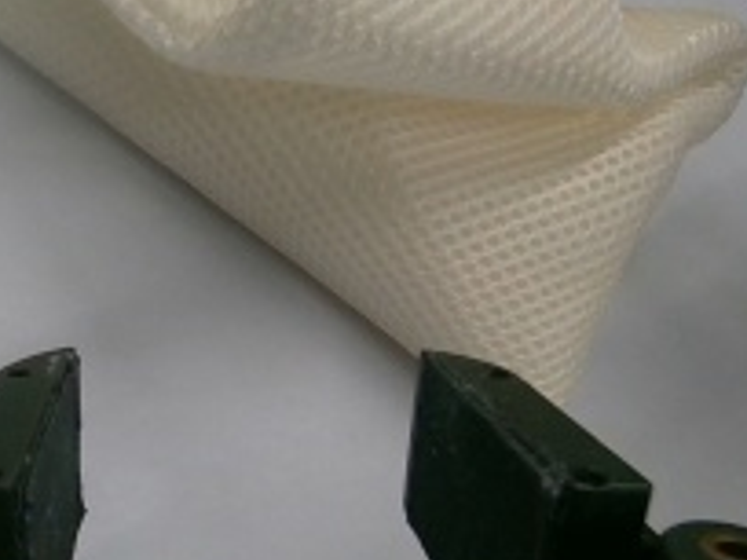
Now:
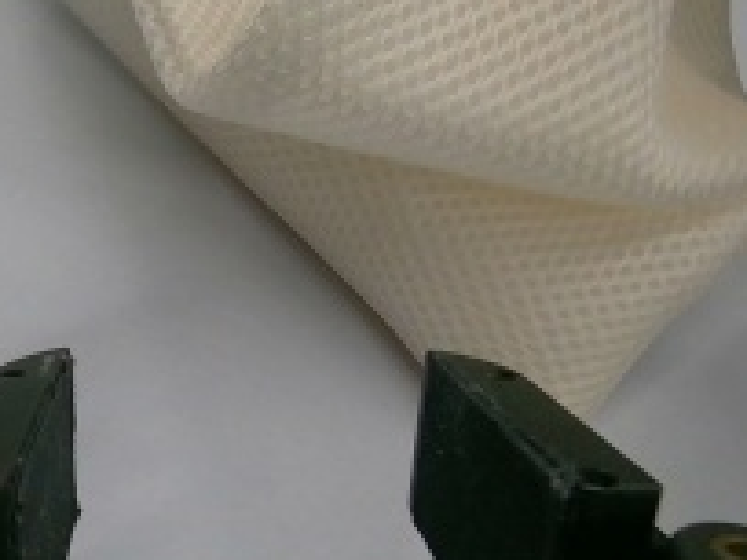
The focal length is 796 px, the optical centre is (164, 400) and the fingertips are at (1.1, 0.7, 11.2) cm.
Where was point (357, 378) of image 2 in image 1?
[334, 369]
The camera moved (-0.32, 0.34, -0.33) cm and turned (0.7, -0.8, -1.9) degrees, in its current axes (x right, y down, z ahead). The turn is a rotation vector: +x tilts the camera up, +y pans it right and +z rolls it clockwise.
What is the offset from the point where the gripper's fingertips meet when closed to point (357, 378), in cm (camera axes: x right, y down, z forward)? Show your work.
Same point in image 1: (334, 369)
Lens distortion: small, but there's too little parallax to triangulate reliably
Depth by eye ≈ 21.1 cm
Right of the camera = (x − centre x) × depth / focal length = (357 − 164) × 21.1 / 796 = 5.1 cm
Down from the camera = (y − centre y) × depth / focal length = (378 − 400) × 21.1 / 796 = -0.6 cm
From the fingertips = (right, down, depth) − fingertips = (5.1, -0.6, 21.1) − (1.1, 0.7, 11.2) = (4.0, -1.3, 9.9) cm
Is that point where the fingertips would close? no
